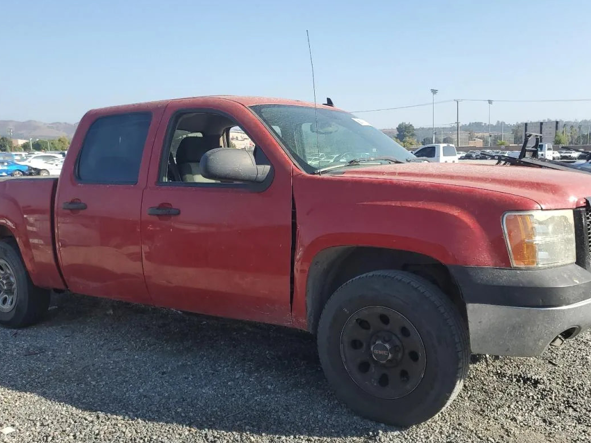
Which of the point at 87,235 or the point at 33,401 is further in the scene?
the point at 87,235

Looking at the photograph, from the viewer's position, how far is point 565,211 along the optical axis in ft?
9.38

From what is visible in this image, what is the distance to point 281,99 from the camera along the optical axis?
14.1ft

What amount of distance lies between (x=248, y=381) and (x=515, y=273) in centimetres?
191

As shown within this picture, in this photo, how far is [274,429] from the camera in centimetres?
310

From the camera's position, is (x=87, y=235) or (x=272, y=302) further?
(x=87, y=235)

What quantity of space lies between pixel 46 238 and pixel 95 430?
6.87 ft

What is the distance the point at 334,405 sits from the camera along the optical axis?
3.36 metres

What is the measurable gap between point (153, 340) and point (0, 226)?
198 centimetres

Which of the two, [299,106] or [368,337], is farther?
[299,106]

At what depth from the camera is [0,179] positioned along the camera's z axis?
17.0ft

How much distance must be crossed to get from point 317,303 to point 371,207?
0.76 m

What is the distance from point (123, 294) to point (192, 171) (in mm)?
1092

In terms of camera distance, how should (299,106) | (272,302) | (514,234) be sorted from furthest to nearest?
(299,106), (272,302), (514,234)

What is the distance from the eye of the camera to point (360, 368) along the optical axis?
3.15m

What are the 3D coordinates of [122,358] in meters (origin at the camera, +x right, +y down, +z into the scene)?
(-1.35, 1.06, 4.28)

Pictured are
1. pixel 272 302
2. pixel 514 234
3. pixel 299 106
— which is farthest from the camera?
pixel 299 106

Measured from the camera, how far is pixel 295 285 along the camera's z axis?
3382 millimetres

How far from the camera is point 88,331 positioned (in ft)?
16.4

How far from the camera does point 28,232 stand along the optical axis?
482 centimetres

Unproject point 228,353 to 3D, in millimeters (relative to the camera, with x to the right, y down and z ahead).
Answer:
(-520, 1025, 4274)

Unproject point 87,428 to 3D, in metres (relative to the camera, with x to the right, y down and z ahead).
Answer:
(-1.20, 1.20, 3.17)

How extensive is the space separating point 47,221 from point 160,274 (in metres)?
1.36
